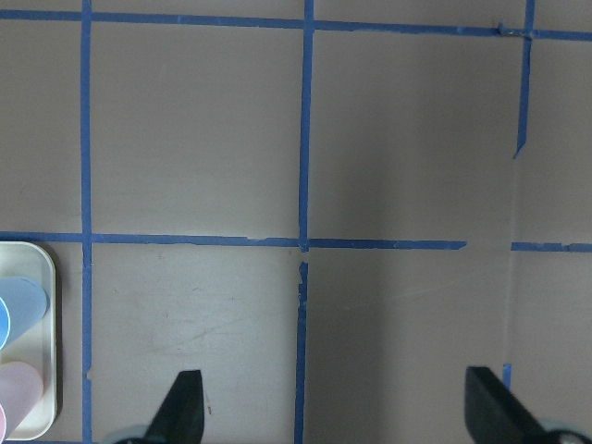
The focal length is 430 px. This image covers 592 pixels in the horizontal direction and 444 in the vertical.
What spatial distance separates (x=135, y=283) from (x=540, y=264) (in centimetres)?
45.8

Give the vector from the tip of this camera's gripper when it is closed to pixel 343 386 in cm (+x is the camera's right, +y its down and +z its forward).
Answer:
(3.9, 12.9, 33.1)

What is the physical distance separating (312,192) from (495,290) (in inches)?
9.37

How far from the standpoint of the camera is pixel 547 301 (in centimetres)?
49.4

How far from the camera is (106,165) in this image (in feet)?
1.531

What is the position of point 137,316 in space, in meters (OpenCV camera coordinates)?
(-0.180, 0.104, 0.478)

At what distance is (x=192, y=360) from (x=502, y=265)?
367 mm

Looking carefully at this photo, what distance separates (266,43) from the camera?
465 millimetres

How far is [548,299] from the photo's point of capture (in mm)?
494

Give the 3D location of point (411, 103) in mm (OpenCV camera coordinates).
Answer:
(124, -133, 474)

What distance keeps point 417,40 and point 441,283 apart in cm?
27.2

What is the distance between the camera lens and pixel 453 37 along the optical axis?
18.57 inches

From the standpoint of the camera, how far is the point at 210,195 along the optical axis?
1.550 feet

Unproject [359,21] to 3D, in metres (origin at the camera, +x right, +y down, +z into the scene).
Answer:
(0.066, -0.220, 0.467)

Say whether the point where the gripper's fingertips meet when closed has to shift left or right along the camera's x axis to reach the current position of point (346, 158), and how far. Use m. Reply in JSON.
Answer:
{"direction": "right", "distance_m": 0.040}

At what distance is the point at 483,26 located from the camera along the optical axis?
0.472 meters

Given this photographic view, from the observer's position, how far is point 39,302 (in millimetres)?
448

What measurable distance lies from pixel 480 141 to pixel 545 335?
237 millimetres

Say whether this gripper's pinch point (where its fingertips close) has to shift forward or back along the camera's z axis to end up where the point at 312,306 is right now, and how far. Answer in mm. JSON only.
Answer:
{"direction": "forward", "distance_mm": 324}

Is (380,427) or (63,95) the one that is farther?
(380,427)

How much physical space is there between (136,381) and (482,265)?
0.413 meters

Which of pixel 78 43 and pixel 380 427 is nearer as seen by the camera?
pixel 78 43

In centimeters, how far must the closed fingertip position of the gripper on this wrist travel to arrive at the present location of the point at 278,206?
32.7

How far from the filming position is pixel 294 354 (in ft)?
1.597
